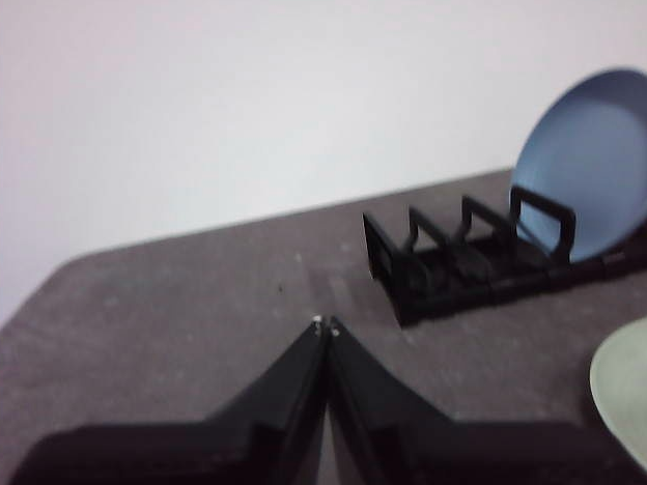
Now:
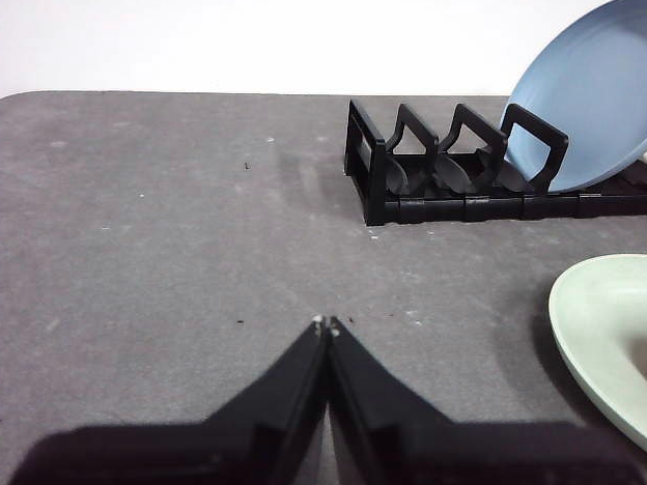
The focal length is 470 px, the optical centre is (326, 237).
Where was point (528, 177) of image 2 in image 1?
[548, 251]
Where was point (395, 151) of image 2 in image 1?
[415, 250]
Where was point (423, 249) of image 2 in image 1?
[459, 343]
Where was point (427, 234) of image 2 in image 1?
[461, 327]
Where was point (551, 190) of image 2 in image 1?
[573, 259]
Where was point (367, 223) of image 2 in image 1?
[401, 326]
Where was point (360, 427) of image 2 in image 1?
on the gripper
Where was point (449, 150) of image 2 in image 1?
[467, 238]
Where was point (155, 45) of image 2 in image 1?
[185, 193]
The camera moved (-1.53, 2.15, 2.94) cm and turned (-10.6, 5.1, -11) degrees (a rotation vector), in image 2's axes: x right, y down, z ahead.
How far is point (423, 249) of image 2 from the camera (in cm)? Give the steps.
Match in image 1: (459, 343)
Lens distortion: small
Without the rotation = (459, 343) rotated by (10.6, -5.1, 11) degrees = (399, 272)
Disparity in x = 399 - 423 = -24 px
Pixels from centre = 399 - 326 = 73 px
Depth = (focal length * move right - pixels from centre * move ahead) / disparity = (470 * (-1.53) - 73 * 2.94) / (-24) = (-719.1 - 214.62) / (-24) = -933.72 / (-24) = 38.9 cm
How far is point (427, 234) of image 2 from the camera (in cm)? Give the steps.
Match in image 1: (461, 327)
Lens distortion: small
Without the rotation = (461, 327) rotated by (10.6, -5.1, 11) degrees = (404, 258)
Disparity in y = 258 - 234 = 24 px
Pixels from centre = 258 - 237 = 21 px
Depth = (focal length * move down - pixels from centre * move ahead) / disparity = (470 * 2.15 - 21 * 2.94) / 24 = (1010.5 - 61.74) / 24 = 948.76 / 24 = 39.5 cm
